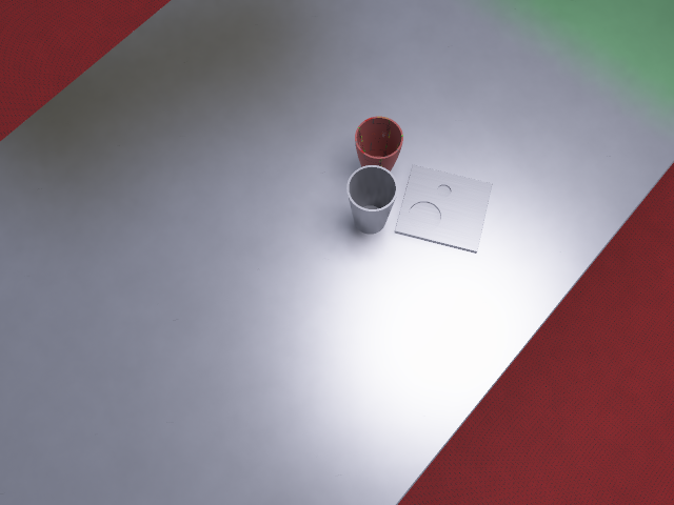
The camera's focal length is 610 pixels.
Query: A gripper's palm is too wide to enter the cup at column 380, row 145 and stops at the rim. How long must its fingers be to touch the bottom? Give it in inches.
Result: about 3.6in
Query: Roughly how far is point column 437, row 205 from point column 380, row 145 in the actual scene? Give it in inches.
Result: about 5.1in
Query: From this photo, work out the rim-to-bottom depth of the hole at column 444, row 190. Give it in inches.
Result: about 0.2in
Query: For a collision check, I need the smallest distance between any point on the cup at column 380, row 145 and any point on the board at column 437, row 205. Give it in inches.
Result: about 1.2in
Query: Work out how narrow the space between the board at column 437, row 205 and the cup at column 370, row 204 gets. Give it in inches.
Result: about 0.6in
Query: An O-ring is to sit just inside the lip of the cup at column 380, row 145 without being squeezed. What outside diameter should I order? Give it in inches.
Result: about 2.6in
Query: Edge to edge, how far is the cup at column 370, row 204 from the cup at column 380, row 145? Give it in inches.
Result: about 0.8in
